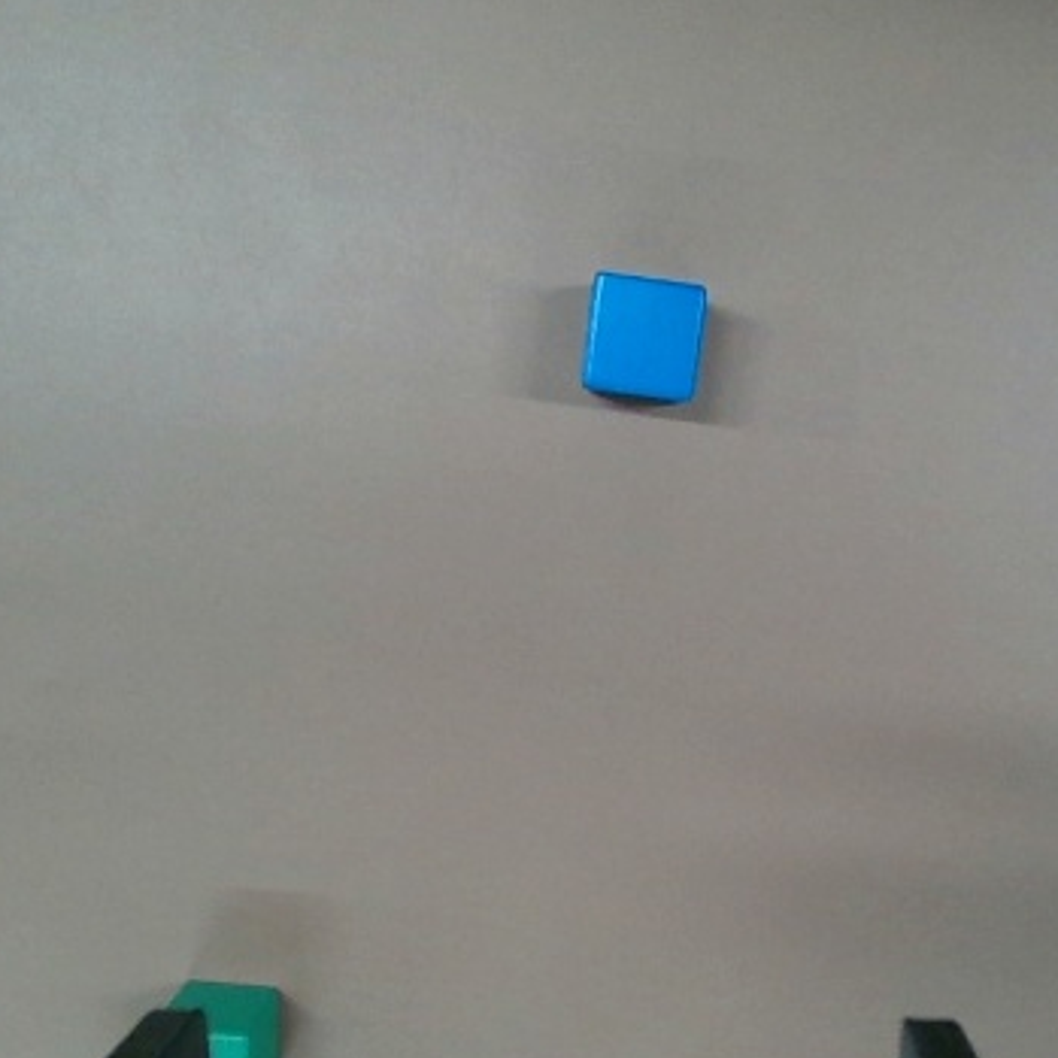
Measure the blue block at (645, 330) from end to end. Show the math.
True span ≈ 5.1 cm
Edge pixels: (636, 399), (652, 279)
Apparent span = sqrt((652 - 636)^2 + (399 - 279)^2) = 121 px
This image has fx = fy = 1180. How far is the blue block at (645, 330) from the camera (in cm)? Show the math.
Depth = focal length * true span / apparent span = 1180 * 5.1 / 121 = 49.7 cm
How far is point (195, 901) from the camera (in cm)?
60.0
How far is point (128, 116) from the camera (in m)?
0.533
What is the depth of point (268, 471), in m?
0.562
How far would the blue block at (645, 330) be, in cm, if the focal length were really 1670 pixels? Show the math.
Depth = focal length * true span / apparent span = 1670 * 5.1 / 121 = 70.4 cm
